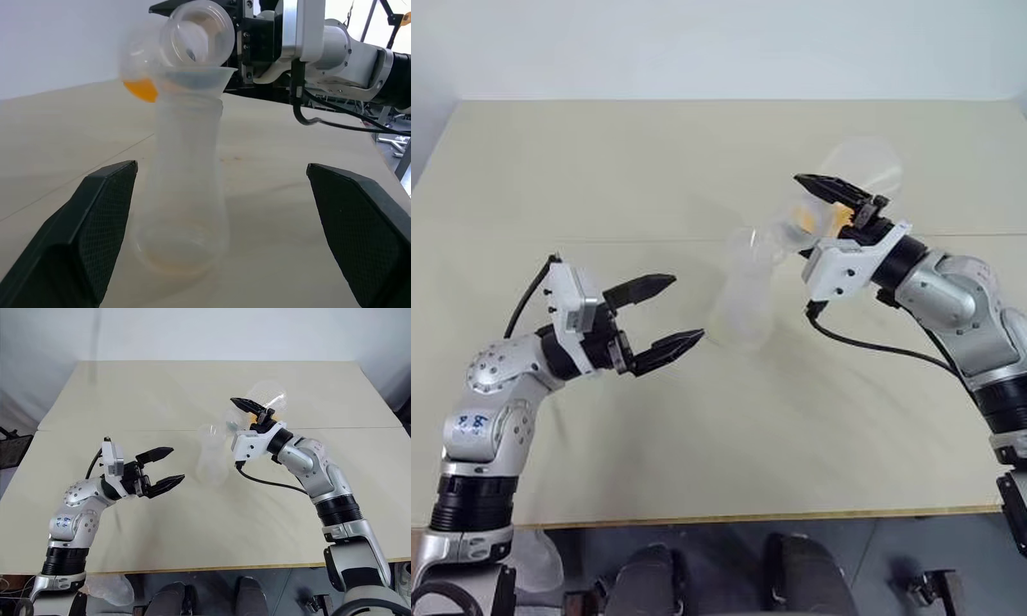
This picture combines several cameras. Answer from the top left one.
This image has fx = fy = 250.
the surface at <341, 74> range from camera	268 mm
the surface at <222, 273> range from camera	191 mm
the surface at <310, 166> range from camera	103 mm
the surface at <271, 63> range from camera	208 mm
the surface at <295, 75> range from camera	207 mm
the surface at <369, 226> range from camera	66 mm
